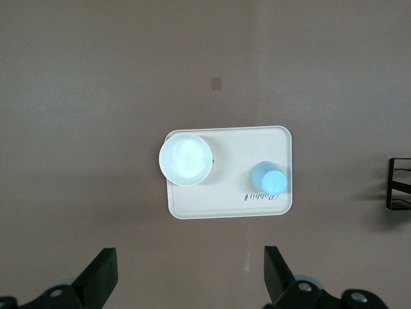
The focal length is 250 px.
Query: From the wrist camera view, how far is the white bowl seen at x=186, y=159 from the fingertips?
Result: roughly 432 millimetres
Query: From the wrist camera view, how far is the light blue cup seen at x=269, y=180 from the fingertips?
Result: roughly 386 millimetres
